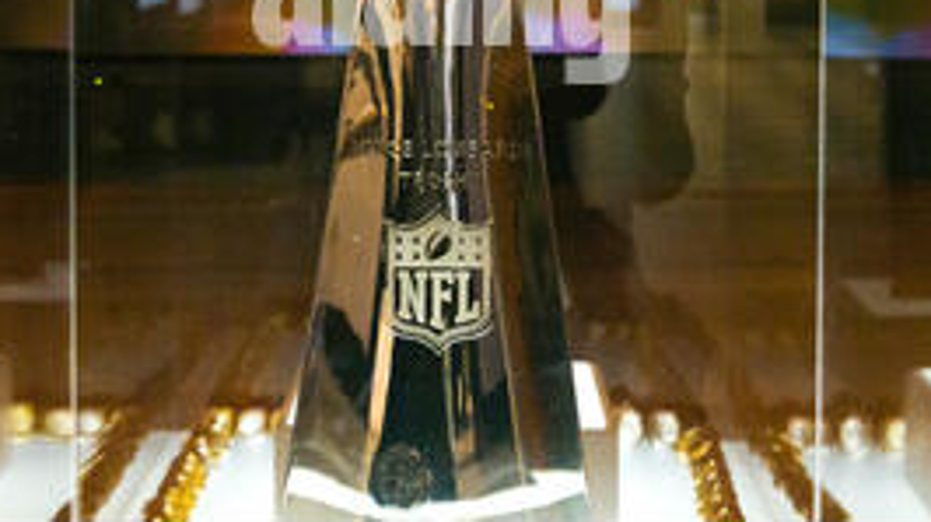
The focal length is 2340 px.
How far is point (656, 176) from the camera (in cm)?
173.6
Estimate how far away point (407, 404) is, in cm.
142.1
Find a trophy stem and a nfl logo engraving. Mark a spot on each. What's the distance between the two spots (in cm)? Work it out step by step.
Trophy stem: at (439, 271), depth: about 141.9 cm
Nfl logo engraving: at (439, 282), depth: about 141.8 cm
Offset in the image plane: about 0.6 cm
Depth offset = 141.9 - 141.8 = 0.1 cm
Straight-line distance = sqrt(offset in the image plane^2 + depth offset^2) = sqrt(0.6^2 + 0.1^2) = 0.6 cm
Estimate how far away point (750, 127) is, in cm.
169.9
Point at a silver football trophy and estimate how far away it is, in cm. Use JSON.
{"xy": [442, 78], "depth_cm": 143.6}
